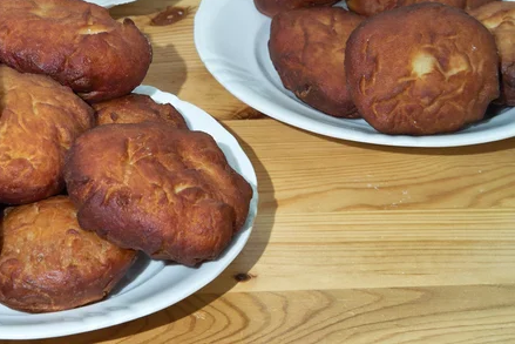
- length the golden brown donut at column 157, row 190 please
(in meters) Round it.
- It's about 0.10 metres long.
- What's the range from the camera to the golden brown donut at column 157, row 190? (in meters) Round it.
- I'd say 0.65 metres.
